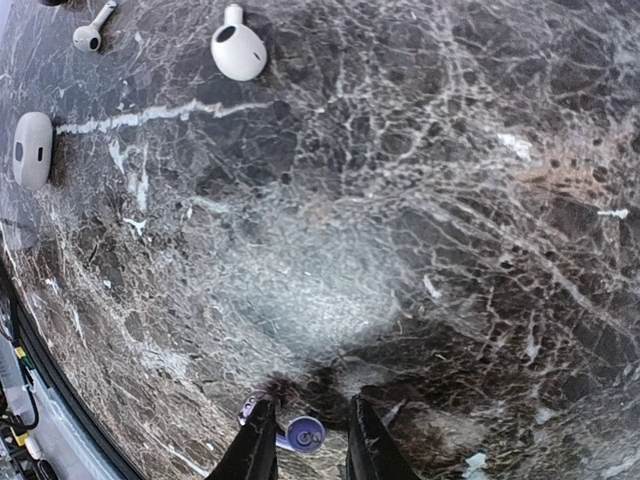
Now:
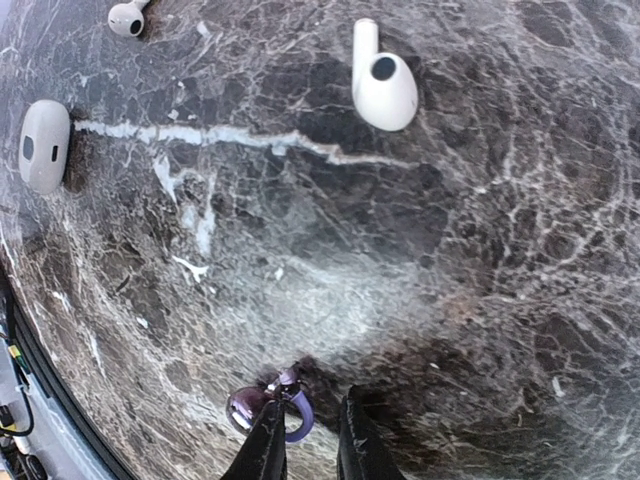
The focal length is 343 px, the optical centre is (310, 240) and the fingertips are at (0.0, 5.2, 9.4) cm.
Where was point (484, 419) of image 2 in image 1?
[365, 328]
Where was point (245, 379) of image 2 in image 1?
[177, 315]
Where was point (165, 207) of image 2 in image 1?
[117, 179]
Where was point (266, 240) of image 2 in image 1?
[180, 187]
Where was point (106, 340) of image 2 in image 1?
[84, 310]
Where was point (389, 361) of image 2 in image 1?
[272, 274]
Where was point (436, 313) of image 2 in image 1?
[300, 223]
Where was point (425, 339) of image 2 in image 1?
[296, 249]
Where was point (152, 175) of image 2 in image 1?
[108, 156]
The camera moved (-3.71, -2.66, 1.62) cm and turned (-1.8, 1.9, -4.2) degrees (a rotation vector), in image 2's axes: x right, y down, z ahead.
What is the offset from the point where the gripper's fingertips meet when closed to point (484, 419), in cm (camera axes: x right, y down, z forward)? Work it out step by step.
Match in image 1: (365, 328)
Lens distortion: too large to triangulate
Estimated depth ≈ 7.7 cm
Right of the camera ≈ 4.8 cm
Down from the camera ≈ 4.9 cm
Offset = (right, down, depth) - fingertips = (4.8, 4.9, 7.7) - (0.0, 5.2, 9.4) = (4.8, -0.3, -1.7) cm
If I closed now, would that point be between the fingertips? maybe
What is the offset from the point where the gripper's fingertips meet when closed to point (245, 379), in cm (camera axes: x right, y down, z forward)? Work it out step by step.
Match in image 1: (177, 315)
Lens distortion: small
With the camera's turn undone = (177, 315) rotated by (1.8, -1.9, 4.2) degrees = (160, 294)
Parallax in x = 160 - 245 = -85 px
Pixels from centre = 160 - 310 = -150 px
Depth = (focal length * move right - pixels from centre * move ahead) / parallax = (343 * (-3.71) - (-150) * 1.62) / (-85) = (-1272.53 - (-243)) / (-85) = -1029.53 / (-85) = 12.1 cm
Right of the camera ≈ -2.5 cm
Down from the camera ≈ 5.2 cm
Offset = (right, down, depth) - fingertips = (-2.5, 5.2, 12.1) - (0.0, 5.2, 9.4) = (-2.5, 0.0, 2.7) cm
If I closed now, would that point be between the fingertips? no
